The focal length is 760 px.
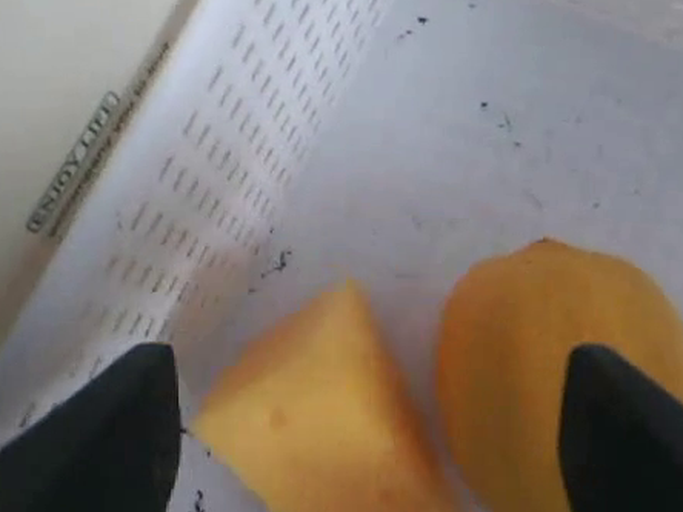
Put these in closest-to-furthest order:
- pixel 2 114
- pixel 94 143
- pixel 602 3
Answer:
pixel 2 114, pixel 94 143, pixel 602 3

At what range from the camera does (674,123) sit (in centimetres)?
21.0

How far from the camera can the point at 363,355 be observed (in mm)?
177

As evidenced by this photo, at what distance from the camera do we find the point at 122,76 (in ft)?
0.438

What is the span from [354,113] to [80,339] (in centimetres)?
10.9

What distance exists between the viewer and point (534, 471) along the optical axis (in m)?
0.155

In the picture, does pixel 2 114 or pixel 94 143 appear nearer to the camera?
pixel 2 114

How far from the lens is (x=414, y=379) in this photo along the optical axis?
8.13 inches

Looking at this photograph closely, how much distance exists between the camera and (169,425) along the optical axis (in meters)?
0.117

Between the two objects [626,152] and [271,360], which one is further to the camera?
[626,152]

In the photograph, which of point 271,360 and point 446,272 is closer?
point 271,360

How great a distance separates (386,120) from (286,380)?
0.285 ft

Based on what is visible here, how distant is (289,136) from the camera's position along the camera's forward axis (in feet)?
0.663

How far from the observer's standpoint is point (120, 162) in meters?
0.133

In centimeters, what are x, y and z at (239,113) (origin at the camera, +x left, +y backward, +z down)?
(2.2, -16.4, -3.1)

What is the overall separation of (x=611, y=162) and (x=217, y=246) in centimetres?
11.1

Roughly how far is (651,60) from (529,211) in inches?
2.25

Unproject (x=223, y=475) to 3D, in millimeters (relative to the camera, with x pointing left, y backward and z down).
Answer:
(31, -209, 58)

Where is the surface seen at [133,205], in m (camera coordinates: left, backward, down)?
(0.038, -0.140, -0.009)

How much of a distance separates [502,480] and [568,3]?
5.27 inches

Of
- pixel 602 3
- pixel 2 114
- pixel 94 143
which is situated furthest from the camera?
pixel 602 3

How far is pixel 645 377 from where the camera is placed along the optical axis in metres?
0.105

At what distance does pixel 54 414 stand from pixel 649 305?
117 mm
